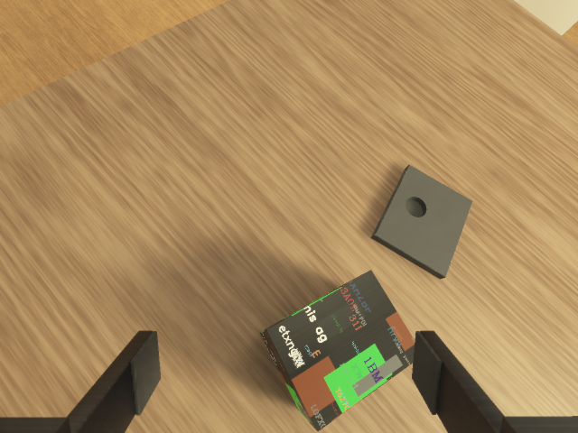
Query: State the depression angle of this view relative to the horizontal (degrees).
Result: 67
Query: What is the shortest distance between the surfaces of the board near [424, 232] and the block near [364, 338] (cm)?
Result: 4.7
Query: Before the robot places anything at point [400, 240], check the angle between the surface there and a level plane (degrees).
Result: 0
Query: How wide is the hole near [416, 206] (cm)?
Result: 1.9
